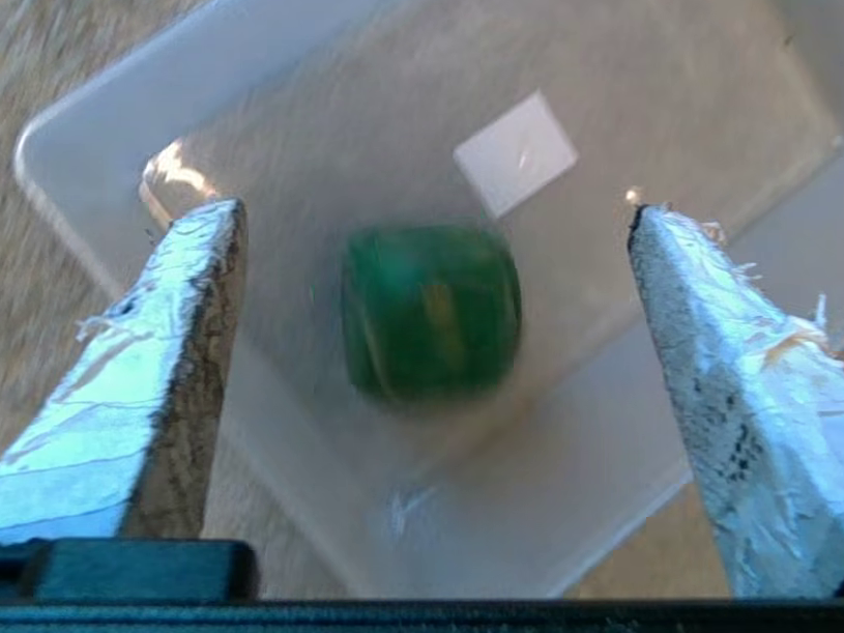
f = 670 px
**Question:** how wide would u say the white sticker at [516, 153] is
In mm, please. Digits only.
**Answer:** 43

**Question:** Compute the depth of the white sticker at [516, 153] in camera coordinates. In mm, please. Digits only.
**Answer:** 253

